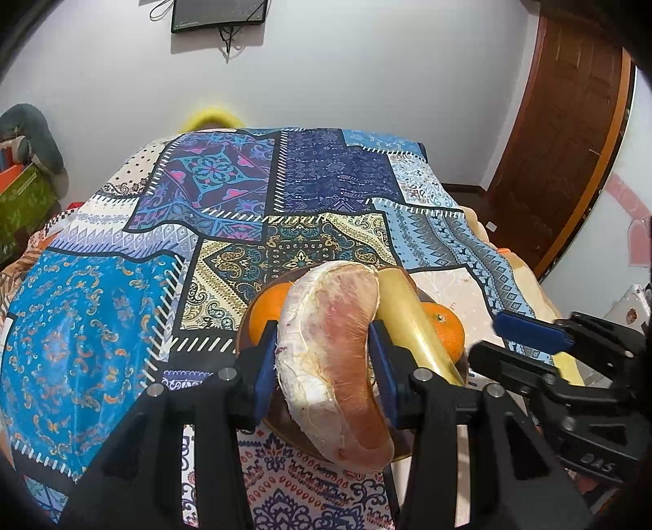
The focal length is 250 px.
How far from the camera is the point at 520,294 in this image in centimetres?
27.0

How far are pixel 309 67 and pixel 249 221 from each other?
3.428ft

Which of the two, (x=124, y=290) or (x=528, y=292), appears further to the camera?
(x=528, y=292)

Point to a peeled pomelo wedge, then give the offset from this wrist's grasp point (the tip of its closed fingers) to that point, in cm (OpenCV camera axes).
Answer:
(334, 358), offset (0.4, 0.4, -3.4)

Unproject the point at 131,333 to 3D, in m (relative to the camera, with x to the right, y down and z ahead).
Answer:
(-0.174, 0.063, 0.167)

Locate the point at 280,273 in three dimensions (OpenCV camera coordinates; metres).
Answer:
(-0.048, 0.011, 0.262)

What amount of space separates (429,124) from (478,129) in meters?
0.521

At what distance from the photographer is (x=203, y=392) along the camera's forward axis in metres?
0.064

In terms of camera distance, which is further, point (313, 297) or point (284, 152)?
point (284, 152)

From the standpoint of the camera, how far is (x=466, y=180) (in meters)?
1.811

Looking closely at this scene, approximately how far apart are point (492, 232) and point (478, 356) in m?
1.831

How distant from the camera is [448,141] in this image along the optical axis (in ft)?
4.769

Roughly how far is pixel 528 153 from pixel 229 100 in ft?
6.700

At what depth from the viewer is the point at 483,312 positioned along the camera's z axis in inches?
9.73

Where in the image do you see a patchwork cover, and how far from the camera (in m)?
(227, 212), 0.306 m

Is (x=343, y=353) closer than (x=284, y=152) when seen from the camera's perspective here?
Yes

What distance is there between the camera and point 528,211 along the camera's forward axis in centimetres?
144.2

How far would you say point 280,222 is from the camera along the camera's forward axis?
317mm

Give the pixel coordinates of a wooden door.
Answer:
[570, 135]

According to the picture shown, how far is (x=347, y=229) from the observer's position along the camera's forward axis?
12.75 inches
